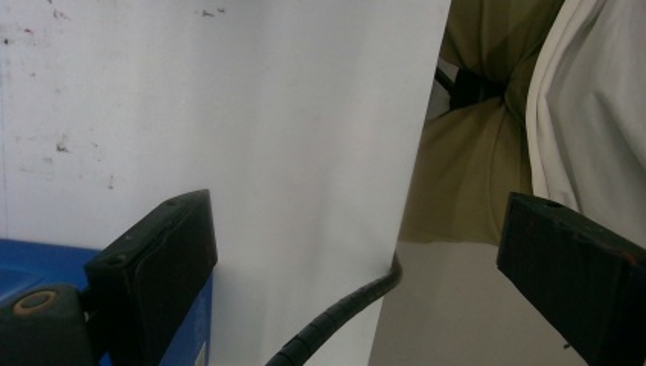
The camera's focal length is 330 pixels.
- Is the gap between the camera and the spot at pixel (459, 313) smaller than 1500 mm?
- Yep.
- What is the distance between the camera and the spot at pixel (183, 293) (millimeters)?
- I'd estimate 77 mm.
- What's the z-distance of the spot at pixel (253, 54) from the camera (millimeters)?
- That's 230 mm.
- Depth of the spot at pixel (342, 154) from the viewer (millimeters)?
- Looks like 248 mm.
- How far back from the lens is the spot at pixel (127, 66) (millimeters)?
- Close to 229 mm.
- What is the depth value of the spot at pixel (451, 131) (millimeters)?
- Close to 388 mm.
